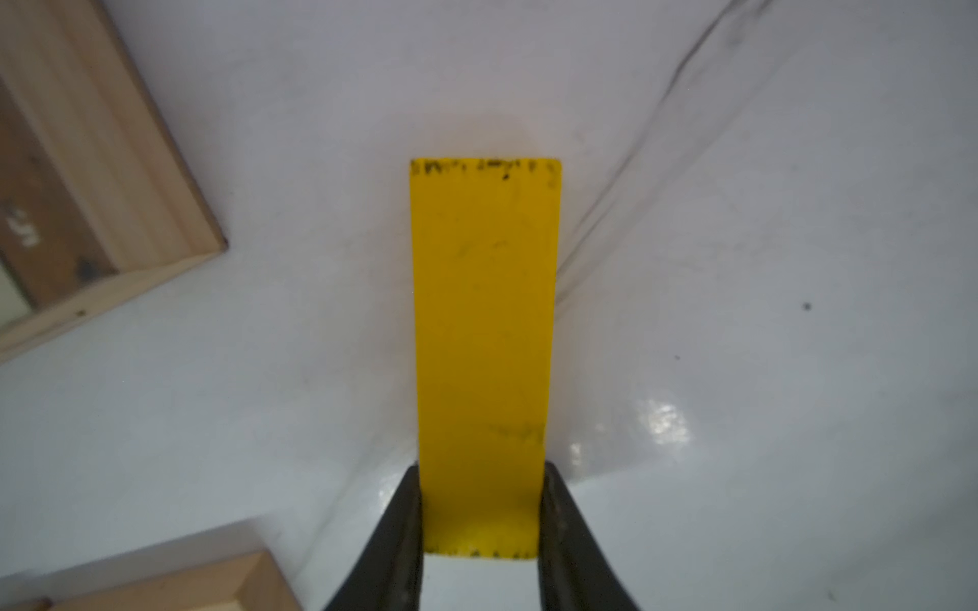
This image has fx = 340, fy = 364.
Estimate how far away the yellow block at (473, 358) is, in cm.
7.1
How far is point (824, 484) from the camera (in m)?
0.090
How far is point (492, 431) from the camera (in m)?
0.076
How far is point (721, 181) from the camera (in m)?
0.076
